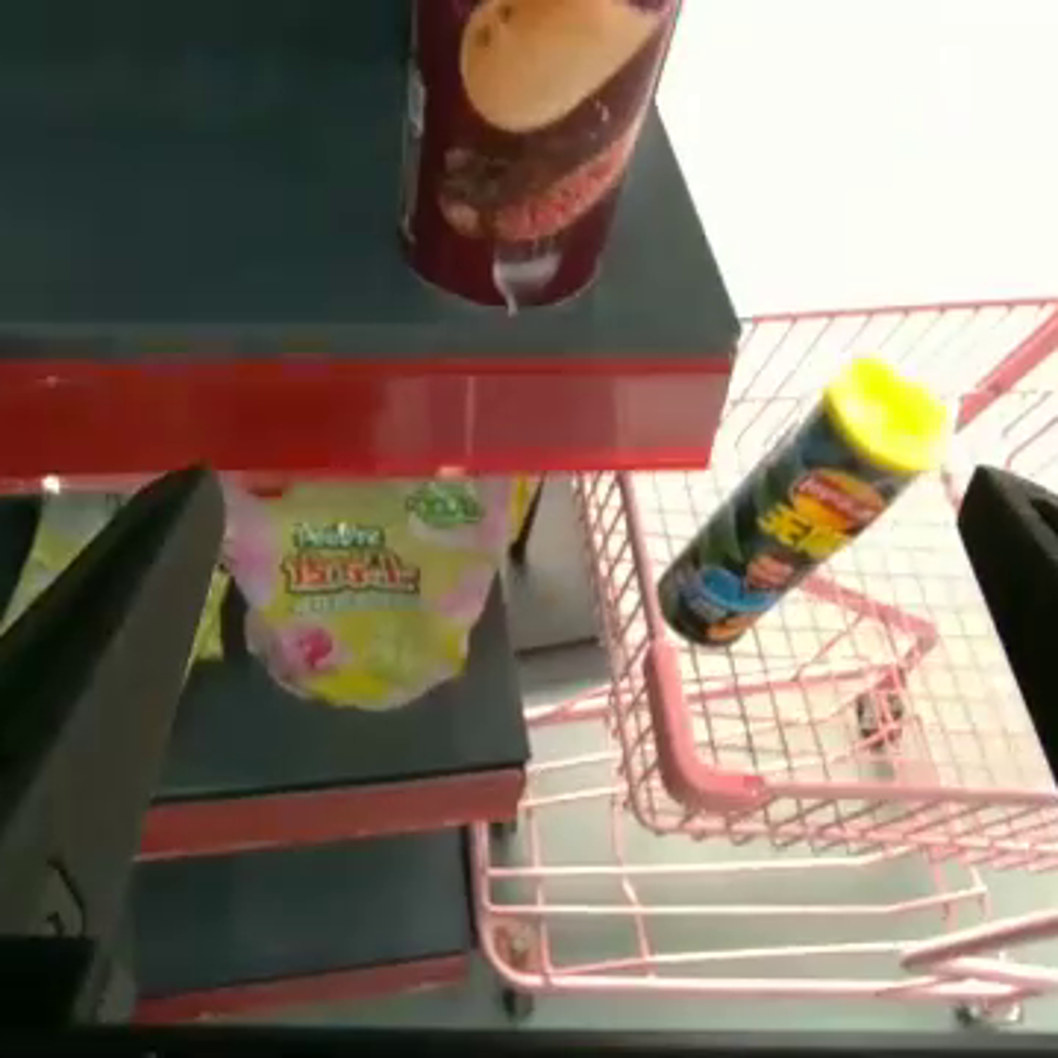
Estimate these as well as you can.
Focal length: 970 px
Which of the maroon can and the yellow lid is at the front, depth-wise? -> the maroon can
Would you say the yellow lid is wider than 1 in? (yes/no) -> yes
